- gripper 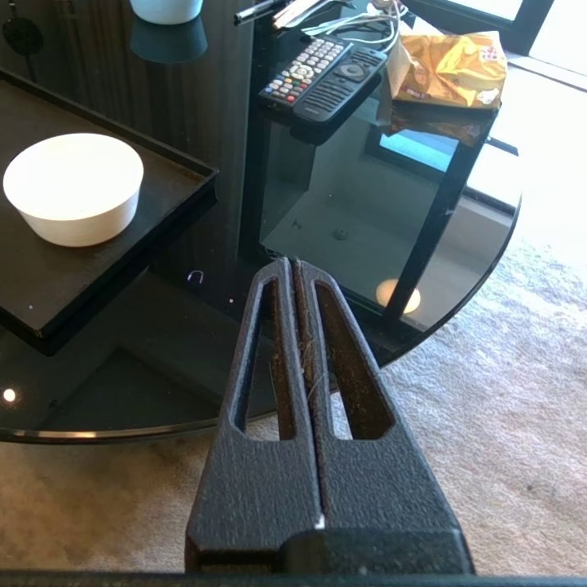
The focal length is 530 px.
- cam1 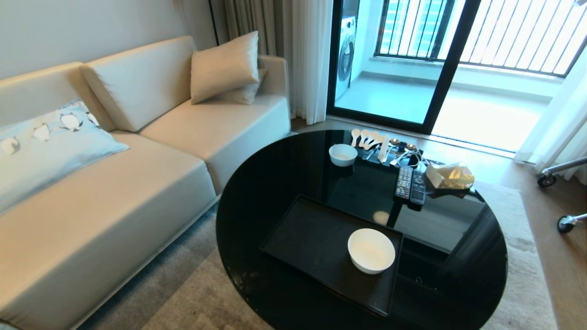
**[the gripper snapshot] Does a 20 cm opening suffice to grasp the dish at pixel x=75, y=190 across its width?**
Yes.

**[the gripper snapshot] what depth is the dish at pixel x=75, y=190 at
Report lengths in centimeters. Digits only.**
47.1

